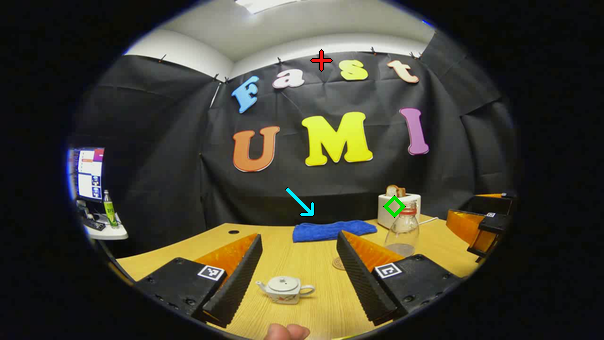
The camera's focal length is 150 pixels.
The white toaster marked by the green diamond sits 18 inches from the camera.
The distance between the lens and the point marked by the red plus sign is 31 inches.
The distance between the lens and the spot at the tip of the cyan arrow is 26 inches.
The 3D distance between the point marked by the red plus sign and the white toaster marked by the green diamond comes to 45 inches.
